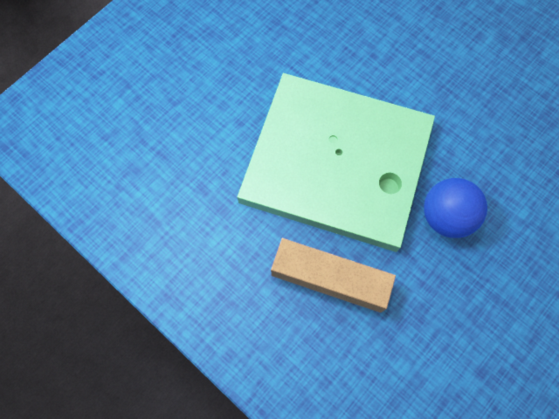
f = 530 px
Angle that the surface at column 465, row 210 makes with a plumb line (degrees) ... 67°
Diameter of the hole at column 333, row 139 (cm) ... 1 centimeter
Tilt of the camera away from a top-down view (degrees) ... 18°
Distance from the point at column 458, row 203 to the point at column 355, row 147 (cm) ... 14 centimeters
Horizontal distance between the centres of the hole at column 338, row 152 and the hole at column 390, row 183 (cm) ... 7 centimeters
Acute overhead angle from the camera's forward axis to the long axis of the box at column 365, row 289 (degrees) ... 71°
